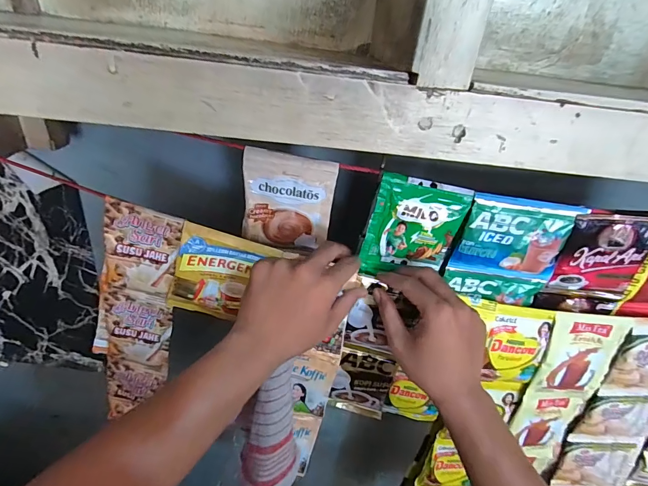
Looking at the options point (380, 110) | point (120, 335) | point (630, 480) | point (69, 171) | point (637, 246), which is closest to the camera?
point (380, 110)

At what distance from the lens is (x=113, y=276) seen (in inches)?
15.86

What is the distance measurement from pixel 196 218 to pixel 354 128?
42.5 cm

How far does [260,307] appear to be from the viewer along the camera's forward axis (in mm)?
318

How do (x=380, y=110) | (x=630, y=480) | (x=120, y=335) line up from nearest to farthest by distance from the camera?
(x=380, y=110)
(x=120, y=335)
(x=630, y=480)

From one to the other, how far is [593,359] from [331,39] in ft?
1.588

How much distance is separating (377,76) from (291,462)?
0.403 metres

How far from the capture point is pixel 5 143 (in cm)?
39.0

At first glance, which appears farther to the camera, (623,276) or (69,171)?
(69,171)

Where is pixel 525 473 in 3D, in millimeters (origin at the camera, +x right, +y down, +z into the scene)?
(164, 187, 300)

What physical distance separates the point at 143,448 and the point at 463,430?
0.255 meters

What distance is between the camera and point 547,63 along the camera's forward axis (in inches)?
16.17

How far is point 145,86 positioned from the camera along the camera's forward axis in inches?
7.57

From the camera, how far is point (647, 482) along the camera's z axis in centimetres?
56.7

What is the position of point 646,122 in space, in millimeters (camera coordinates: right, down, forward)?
(176, -66, 201)

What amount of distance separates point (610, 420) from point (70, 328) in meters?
0.865

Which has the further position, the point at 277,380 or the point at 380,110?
the point at 277,380

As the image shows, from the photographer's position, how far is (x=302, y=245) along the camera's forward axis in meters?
0.417

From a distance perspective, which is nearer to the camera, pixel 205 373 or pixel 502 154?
pixel 502 154

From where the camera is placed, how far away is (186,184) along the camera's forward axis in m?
0.539

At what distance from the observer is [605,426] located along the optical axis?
51.9cm

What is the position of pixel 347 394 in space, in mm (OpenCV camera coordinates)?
(31, 197, 483)

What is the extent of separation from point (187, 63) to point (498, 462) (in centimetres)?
36.2
